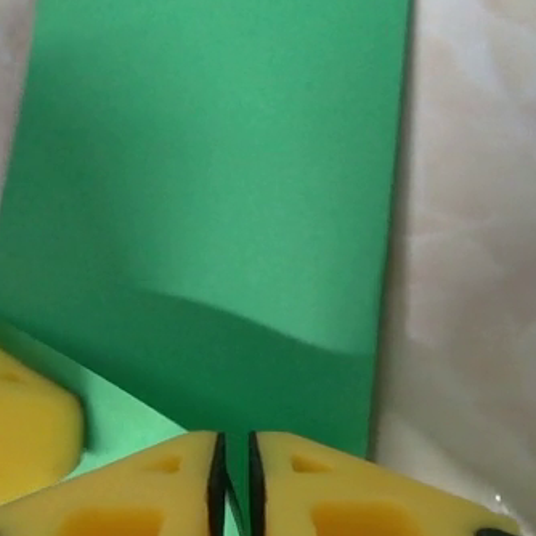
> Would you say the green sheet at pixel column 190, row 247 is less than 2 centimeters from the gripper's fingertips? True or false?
False.
